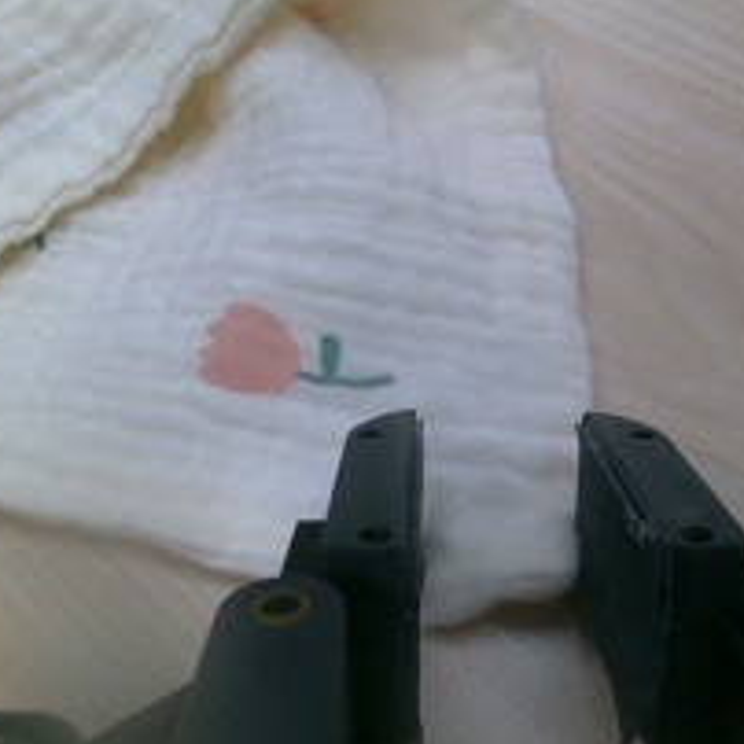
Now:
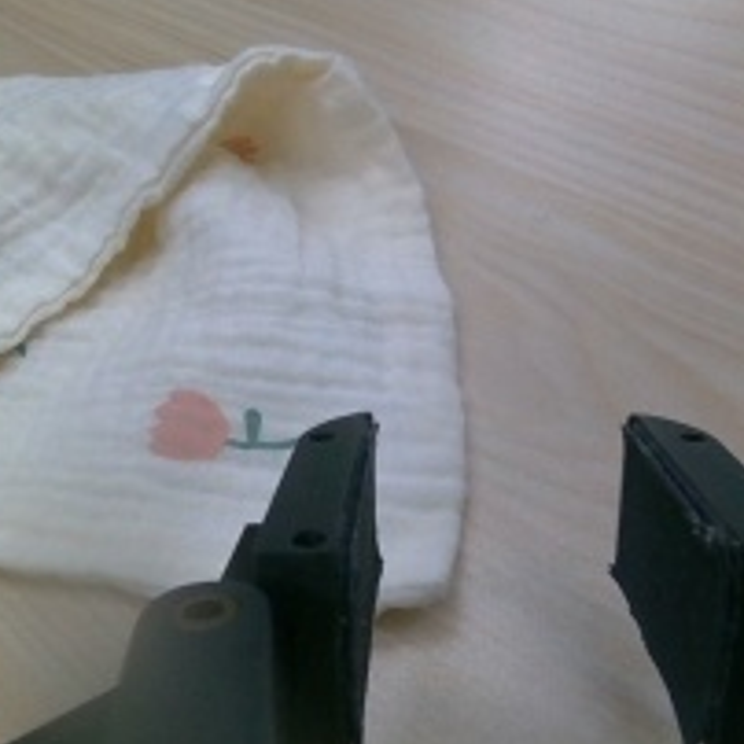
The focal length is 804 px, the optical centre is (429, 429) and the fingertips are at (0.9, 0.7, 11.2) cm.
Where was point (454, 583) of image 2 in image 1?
[581, 571]
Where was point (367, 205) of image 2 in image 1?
[468, 93]
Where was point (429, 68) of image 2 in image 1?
out of view
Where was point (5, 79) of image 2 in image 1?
out of view
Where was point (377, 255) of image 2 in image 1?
[482, 155]
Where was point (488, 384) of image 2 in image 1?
[618, 325]
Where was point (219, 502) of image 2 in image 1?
[286, 448]
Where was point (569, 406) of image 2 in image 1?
[719, 359]
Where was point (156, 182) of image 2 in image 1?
[214, 42]
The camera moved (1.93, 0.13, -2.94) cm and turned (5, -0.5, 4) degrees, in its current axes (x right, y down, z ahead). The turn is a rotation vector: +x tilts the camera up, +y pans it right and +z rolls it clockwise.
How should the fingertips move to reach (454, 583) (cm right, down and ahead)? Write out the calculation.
Same point in image 1: (581, 571)
Lens distortion: small
With the camera's turn undone = (581, 571) rotated by (-5, 0.5, -4) degrees = (603, 633)
Parallax in x = 603 − 454 = 149 px
Pixels from centre = 603 − 429 = 174 px
Depth = (focal length × move right − pixels from centre × move ahead) ÷ parallax = (804 × 1.93 − 174 × (-2.94)) ÷ 149 = (1551.72 − (-511.56)) ÷ 149 = 2063.28 ÷ 149 = 13.8 cm
Right of the camera = (x − centre x) × depth ÷ focal length = (454 − 429) × 13.8 ÷ 804 = 0.4 cm
Down from the camera = (y − centre y) × depth ÷ focal length = (583 − 429) × 13.8 ÷ 804 = 2.6 cm
Offset = (right, down, depth) − fingertips = (0.4, 2.6, 13.8) − (0.9, 0.7, 11.2) = (-0.5, 1.9, 2.6) cm
Between the fingers? no
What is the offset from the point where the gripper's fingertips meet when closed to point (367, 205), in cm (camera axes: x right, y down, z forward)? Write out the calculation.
Same point in image 1: (468, 93)
Lens distortion: small
With the camera's turn undone = (468, 93) rotated by (-5, 0.5, -4) degrees = (453, 171)
Parallax in x = 453 − 367 = 86 px
Pixels from centre = 453 − 429 = 24 px
Depth = (focal length × move right − pixels from centre × move ahead) ÷ parallax = (804 × 1.93 − 24 × (-2.94)) ÷ 86 = (1551.72 − (-70.56)) ÷ 86 = 1622.28 ÷ 86 = 18.9 cm
Right of the camera = (x − centre x) × depth ÷ focal length = (367 − 429) × 18.9 ÷ 804 = -1.5 cm
Down from the camera = (y − centre y) × depth ÷ focal length = (205 − 429) × 18.9 ÷ 804 = -5.3 cm
Offset = (right, down, depth) − fingertips = (-1.5, -5.3, 18.9) − (0.9, 0.7, 11.2) = (-2.4, -6.0, 7.7) cm
Between the fingers? no
